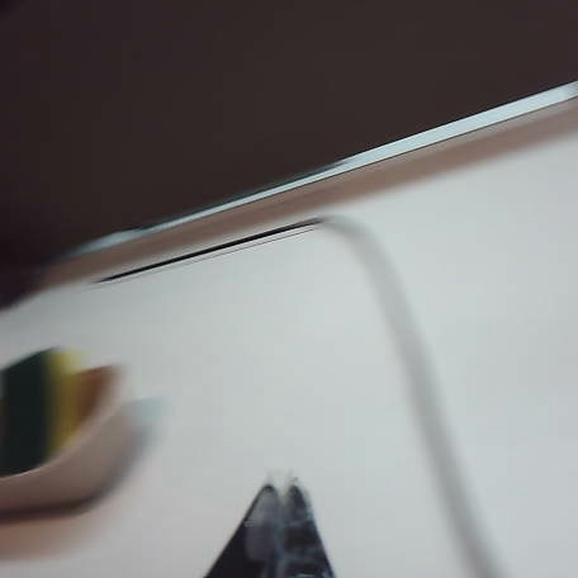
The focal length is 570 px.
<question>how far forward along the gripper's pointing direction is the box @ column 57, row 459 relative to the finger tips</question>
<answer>It's 19.1 cm.</answer>
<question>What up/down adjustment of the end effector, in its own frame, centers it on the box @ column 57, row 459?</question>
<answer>The gripper should go 21.8 cm down.</answer>
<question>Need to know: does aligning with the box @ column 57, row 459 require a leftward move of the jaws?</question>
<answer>Yep</answer>
